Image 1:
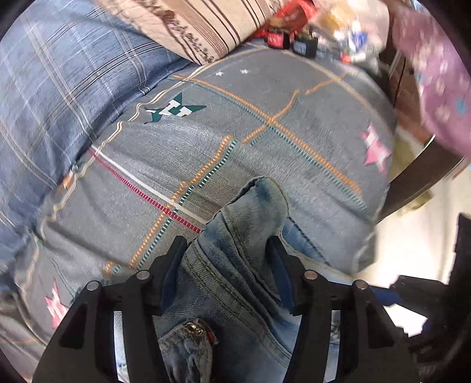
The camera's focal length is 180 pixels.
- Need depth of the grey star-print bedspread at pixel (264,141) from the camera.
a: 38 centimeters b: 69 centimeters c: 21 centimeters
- c
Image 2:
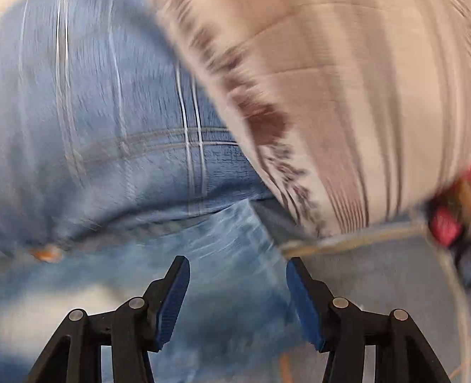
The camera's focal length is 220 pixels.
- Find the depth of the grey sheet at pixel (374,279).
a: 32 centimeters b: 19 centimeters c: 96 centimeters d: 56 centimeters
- b
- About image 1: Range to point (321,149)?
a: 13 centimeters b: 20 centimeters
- b
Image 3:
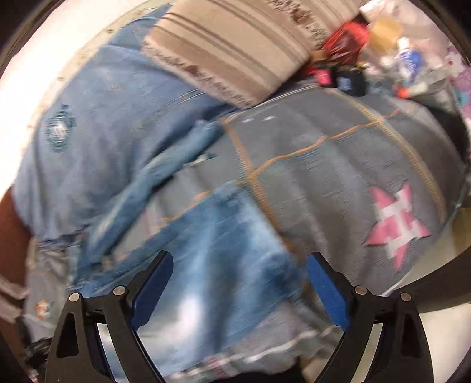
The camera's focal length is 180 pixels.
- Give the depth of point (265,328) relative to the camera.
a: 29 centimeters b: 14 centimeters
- b
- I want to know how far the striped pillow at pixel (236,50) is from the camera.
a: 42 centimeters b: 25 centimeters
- b
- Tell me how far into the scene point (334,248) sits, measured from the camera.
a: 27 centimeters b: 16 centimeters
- b
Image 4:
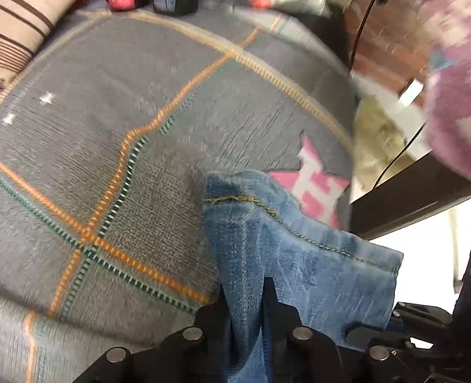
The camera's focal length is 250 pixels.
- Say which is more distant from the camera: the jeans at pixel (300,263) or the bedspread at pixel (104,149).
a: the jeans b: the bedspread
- b
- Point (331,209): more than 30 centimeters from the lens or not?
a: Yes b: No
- b
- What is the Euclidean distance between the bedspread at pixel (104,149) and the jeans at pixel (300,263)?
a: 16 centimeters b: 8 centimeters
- a
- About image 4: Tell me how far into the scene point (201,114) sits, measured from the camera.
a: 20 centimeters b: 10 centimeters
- a
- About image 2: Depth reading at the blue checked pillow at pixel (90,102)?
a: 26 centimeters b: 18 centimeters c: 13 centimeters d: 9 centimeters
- b
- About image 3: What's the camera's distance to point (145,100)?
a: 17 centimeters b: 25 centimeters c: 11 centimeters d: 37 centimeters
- d
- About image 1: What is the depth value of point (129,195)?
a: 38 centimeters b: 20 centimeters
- b
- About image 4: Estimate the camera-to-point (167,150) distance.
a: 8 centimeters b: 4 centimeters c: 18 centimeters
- c
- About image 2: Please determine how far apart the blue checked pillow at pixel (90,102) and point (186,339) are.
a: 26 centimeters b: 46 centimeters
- a
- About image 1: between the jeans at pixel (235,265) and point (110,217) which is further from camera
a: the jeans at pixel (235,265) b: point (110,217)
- b
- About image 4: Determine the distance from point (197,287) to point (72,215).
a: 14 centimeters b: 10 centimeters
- b
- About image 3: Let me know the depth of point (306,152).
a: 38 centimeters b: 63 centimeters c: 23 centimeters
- c
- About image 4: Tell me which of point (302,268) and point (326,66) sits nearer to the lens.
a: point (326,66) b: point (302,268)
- b
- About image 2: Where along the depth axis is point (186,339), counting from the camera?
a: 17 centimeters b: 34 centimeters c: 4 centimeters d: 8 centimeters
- a
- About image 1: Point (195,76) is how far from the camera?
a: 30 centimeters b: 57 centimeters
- a
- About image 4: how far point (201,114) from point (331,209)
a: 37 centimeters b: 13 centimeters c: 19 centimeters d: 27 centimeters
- b
